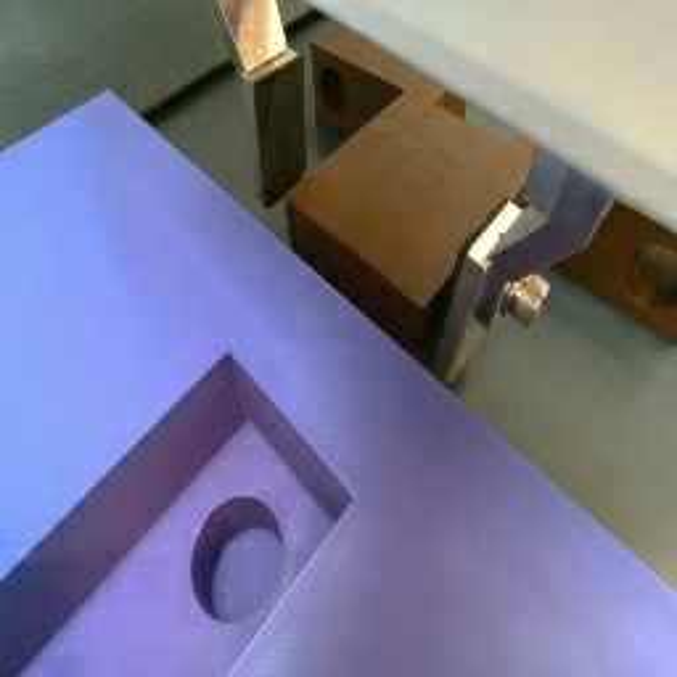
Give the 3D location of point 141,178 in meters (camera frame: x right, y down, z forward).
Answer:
(-0.052, -0.033, 0.112)

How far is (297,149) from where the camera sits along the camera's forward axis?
0.170 meters

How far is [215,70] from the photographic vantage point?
0.246 metres

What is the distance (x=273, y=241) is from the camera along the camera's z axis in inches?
3.82

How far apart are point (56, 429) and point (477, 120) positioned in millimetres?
213

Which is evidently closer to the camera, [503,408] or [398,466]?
[398,466]

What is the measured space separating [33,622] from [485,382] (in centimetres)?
12.7

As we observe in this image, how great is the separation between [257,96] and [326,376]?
10.5 centimetres

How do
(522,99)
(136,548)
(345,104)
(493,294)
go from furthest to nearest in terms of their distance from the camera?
(345,104), (493,294), (136,548), (522,99)

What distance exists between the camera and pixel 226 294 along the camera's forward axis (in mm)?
90

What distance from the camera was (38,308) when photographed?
92mm

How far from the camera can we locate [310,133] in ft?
0.713

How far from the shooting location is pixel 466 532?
63 mm

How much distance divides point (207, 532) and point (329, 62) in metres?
0.174

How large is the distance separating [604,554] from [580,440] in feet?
0.249

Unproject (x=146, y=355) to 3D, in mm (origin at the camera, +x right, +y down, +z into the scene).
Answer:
(-37, 2, 84)

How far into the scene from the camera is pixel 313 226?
0.457 ft

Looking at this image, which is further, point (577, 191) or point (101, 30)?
point (101, 30)

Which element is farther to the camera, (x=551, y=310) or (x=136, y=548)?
(x=551, y=310)

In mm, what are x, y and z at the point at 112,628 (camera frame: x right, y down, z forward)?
(-42, 41, 79)

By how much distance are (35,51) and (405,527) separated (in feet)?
0.789

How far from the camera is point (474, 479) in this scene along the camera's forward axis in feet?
0.220

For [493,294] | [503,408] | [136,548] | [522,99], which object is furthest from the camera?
[503,408]
